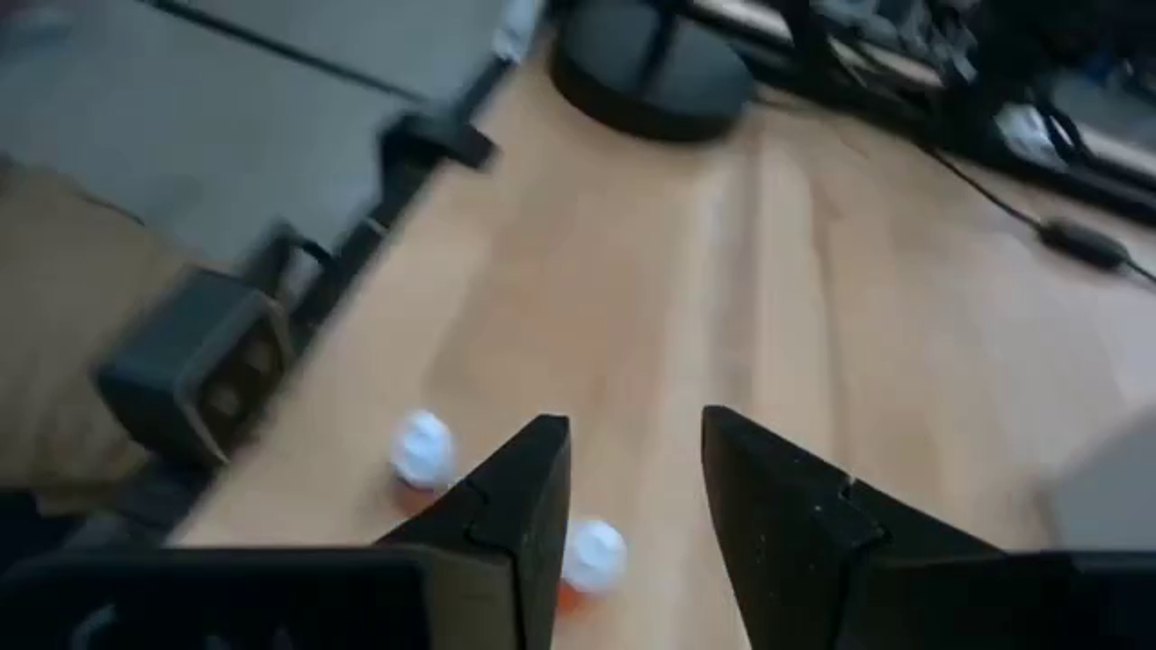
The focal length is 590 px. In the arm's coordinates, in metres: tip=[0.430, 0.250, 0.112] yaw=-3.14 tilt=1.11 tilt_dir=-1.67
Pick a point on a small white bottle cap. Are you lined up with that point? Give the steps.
Small white bottle cap: pixel (596, 544)
Where the gripper would land if lowered straight down: (543, 611)
Offset right in the image ≈ 0.009 m
Offset up in the image ≈ 0.006 m
Image right, in the arm's axes = (cos(yaw), sin(yaw)) = (cos(-3.14), sin(-3.14)) = (-1.000, -0.002)
Image up, in the arm's axes = (-sin(yaw), cos(yaw)) = (0.002, -1.000)
Move = offset right · image right + offset up · image up = 0.009 · (-1.000, -0.002) + 0.006 · (0.002, -1.000) = (-0.009, -0.006) m
New position = tip + move = (0.430, 0.250) + (-0.009, -0.006) = (0.421, 0.244) m
Length of the move = √((-0.009)² + (-0.006)²) = 0.011 m
Lined up (within 0.02 m)? 0.011 < 0.02, so yes
